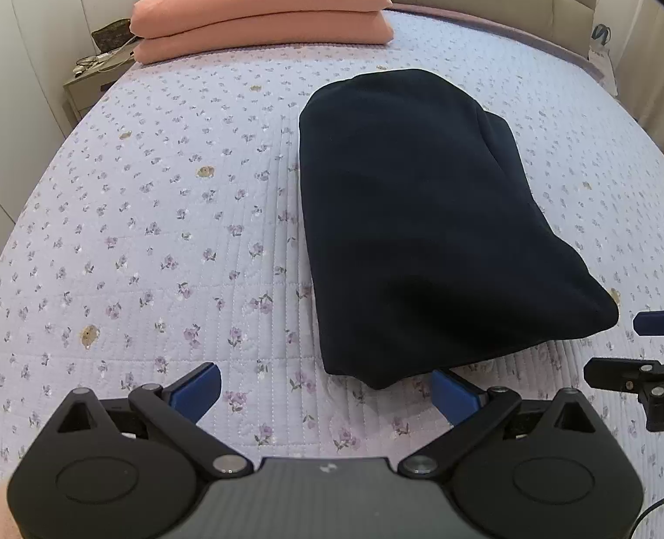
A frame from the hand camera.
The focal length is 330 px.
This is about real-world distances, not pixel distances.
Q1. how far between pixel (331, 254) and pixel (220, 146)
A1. 26.4 cm

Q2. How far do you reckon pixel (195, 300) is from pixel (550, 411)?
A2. 27.2 cm

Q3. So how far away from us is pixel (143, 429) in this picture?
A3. 7.8 cm

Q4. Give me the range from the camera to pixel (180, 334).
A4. 25.4 cm

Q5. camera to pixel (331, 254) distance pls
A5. 23.0 cm

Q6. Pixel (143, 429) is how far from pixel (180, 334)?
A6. 19.1 cm

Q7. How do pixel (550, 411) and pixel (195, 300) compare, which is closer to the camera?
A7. pixel (550, 411)

